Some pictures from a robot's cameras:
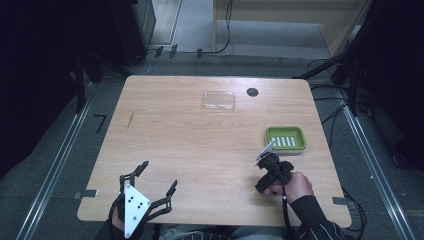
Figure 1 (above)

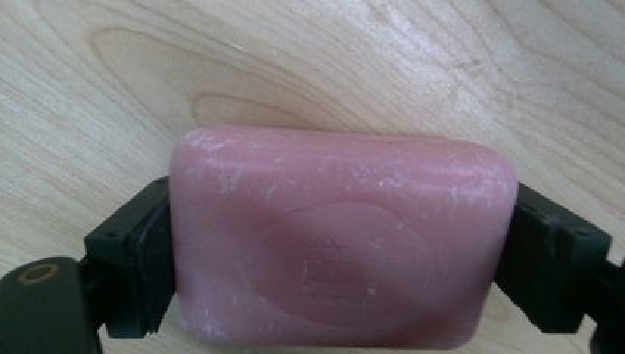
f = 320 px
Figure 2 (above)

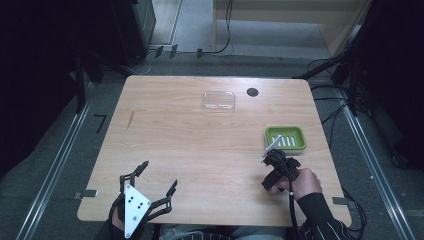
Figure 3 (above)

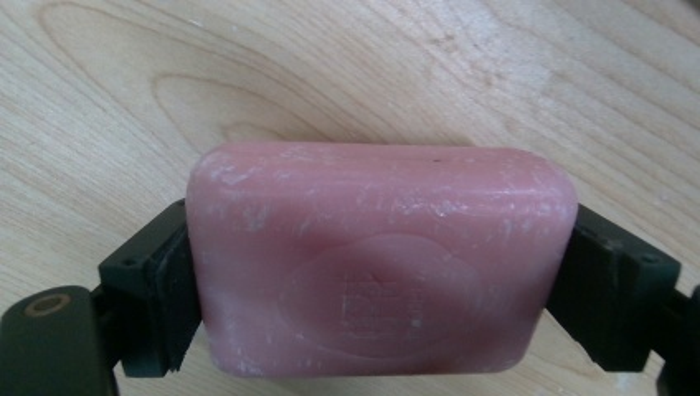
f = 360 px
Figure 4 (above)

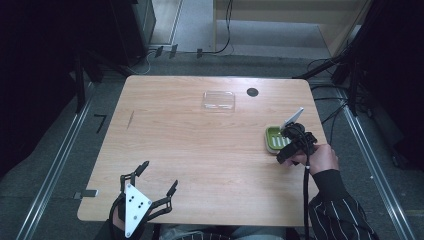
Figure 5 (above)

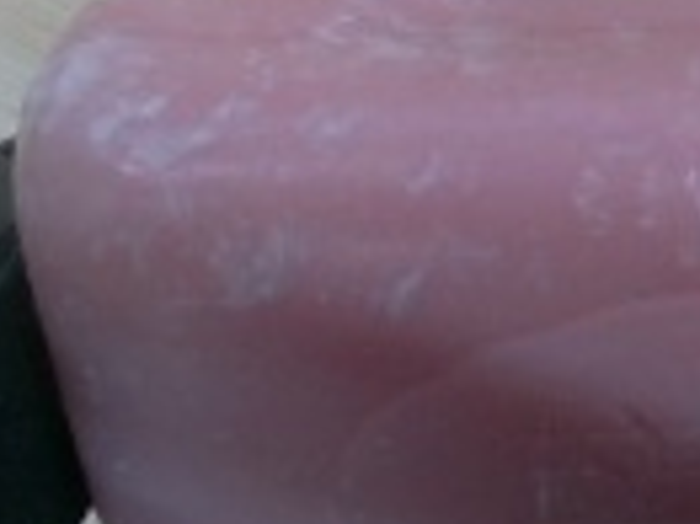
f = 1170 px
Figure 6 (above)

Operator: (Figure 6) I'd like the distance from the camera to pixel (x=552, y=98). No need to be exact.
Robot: Around 60 mm
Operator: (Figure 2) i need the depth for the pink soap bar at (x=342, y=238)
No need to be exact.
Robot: Around 65 mm
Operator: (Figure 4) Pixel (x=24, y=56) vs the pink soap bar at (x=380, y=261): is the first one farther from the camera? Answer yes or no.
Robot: Yes
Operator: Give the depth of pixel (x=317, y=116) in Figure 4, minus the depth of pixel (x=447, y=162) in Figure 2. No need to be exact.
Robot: 33 mm
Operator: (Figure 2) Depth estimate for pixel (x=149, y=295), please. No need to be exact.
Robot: Around 64 mm
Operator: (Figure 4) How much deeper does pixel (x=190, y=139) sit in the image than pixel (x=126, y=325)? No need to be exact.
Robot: Around 36 mm
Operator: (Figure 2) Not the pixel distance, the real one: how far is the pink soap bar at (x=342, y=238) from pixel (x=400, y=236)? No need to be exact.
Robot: Around 12 mm
